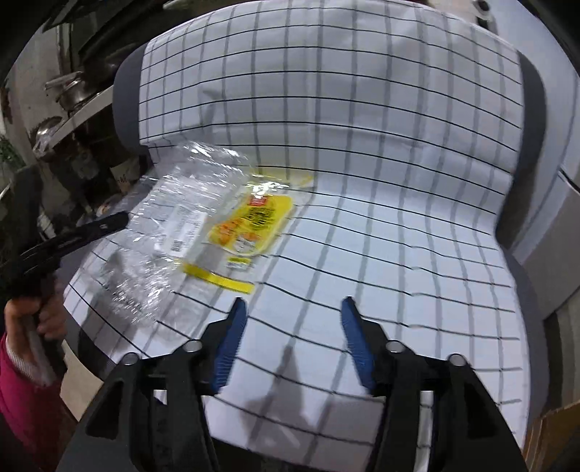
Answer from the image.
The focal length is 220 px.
What is the distance between the camera and the spot at (433, 184)? Tell me briefly. Answer: It's roughly 27.8 centimetres from the lens.
Tell me the distance between the camera and the spot at (160, 163). Tell me briefly. Answer: Approximately 38.7 centimetres.
What's the depth to the spot at (214, 365)? Tell me briefly. Answer: It's about 6.9 centimetres away.
